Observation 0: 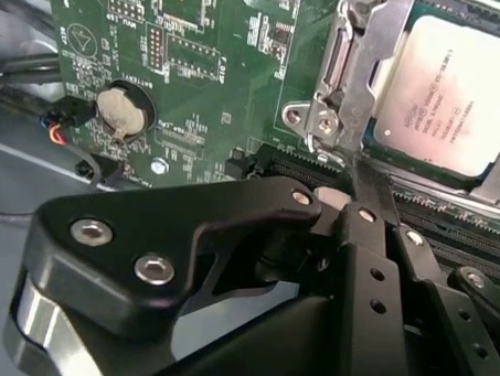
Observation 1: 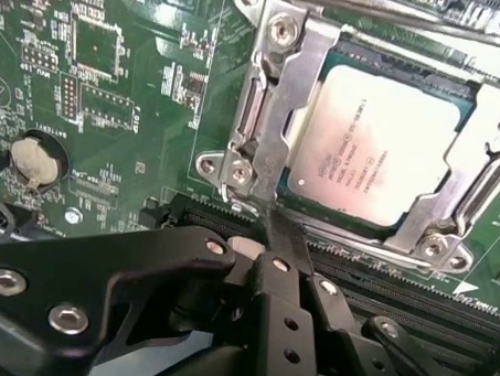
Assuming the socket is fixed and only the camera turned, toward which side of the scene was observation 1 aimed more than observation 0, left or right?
Right
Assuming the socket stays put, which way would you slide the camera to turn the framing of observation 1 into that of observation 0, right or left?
Left
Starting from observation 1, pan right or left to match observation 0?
Left
